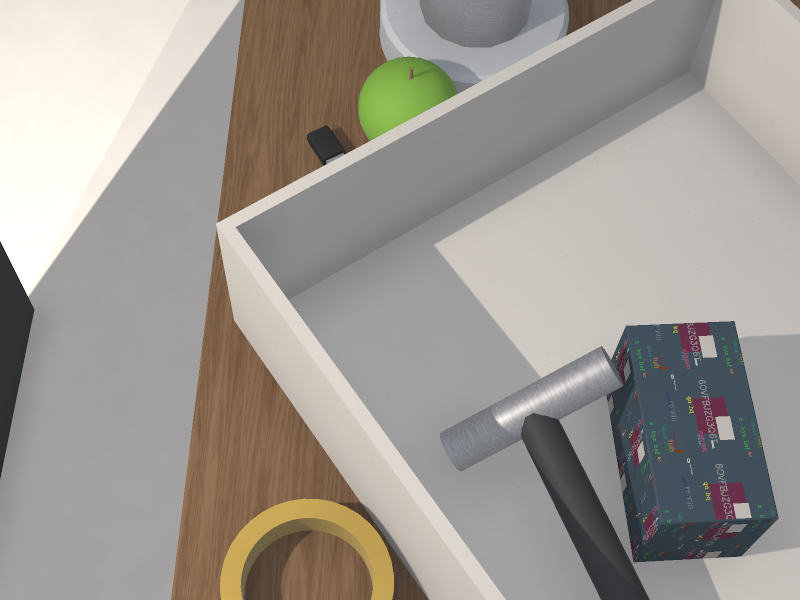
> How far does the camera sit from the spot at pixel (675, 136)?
87.1 cm
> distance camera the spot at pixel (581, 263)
81.7 cm
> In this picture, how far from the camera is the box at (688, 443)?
67.6 cm
